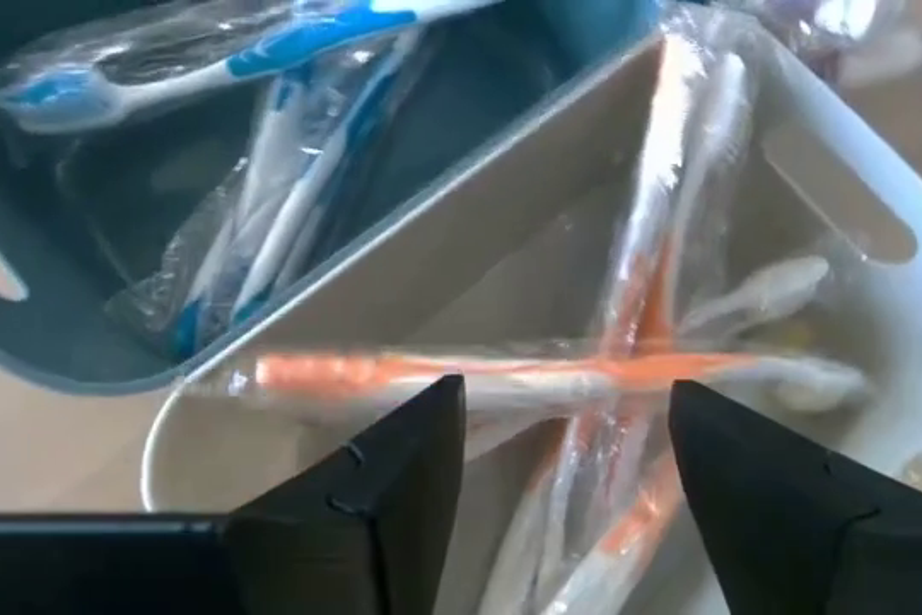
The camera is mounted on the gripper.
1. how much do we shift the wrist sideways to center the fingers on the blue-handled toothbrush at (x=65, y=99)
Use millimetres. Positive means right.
-140
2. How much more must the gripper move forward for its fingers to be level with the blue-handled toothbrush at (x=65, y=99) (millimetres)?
72
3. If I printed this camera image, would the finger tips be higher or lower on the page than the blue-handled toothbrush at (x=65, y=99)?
lower
